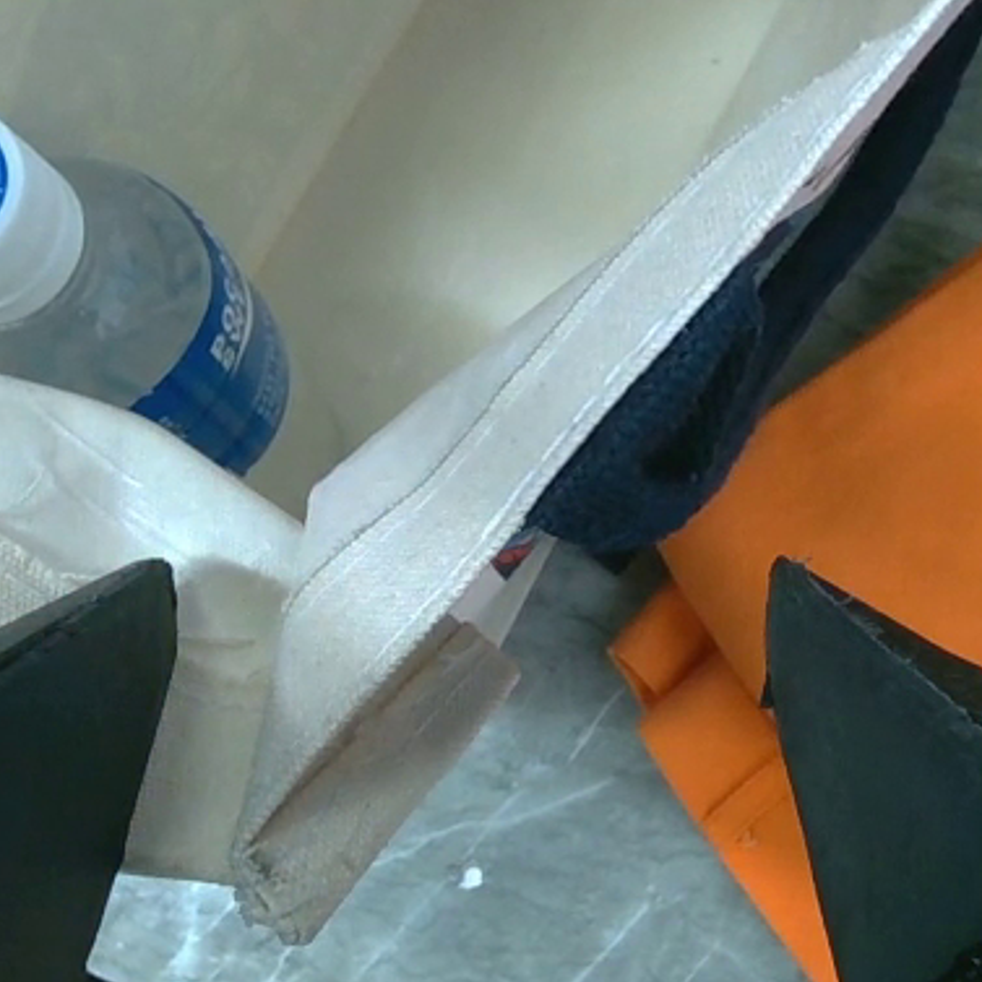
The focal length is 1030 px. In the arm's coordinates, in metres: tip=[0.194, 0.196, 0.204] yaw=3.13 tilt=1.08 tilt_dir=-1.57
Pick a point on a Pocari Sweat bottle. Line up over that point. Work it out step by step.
Pocari Sweat bottle: at (58, 272)
Spot straight below the gripper: (463, 587)
Gap right in the picture ≈ -0.069 m
Gap up in the picture ≈ 0.052 m
Picture right, in the arm's axes = (cos(yaw), sin(yaw)) = (cos(3.13), sin(3.13)) = (-1.000, 0.012)
Picture up, in the arm's axes = (-sin(yaw), cos(yaw)) = (-0.012, -1.000)
Move = gap right × picture right + gap up × picture up = -0.069 × (-1.000, 0.012) + 0.052 × (-0.012, -1.000) = (0.068, -0.053) m
Target = tip + move = (0.194, 0.196) + (0.068, -0.053) = (0.262, 0.143) m
Distance to move = √(0.068² + (-0.053)²) = 0.086 m
Lined up before moving (within 0.02 m)? 0.086 ≥ 0.02, so no
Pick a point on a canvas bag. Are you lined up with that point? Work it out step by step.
Canvas bag: at (493, 100)
Spot straight below the gripper: (463, 587)
Gap right in the picture ≈ -0.004 m
Gap up in the picture ≈ 0.197 m
Picture right, in the arm's axes = (cos(yaw), sin(yaw)) = (cos(3.13), sin(3.13)) = (-1.000, 0.012)
Picture up, in the arm's axes = (-sin(yaw), cos(yaw)) = (-0.012, -1.000)
Move = gap right × picture right + gap up × picture up = -0.004 × (-1.000, 0.012) + 0.197 × (-0.012, -1.000) = (0.002, -0.197) m
Target = tip + move = (0.194, 0.196) + (0.002, -0.197) = (0.196, -0.001) m
Distance to move = √(0.002² + (-0.197)²) = 0.197 m
Lined up (within 0.02 m)? 0.197 ≥ 0.02, so no
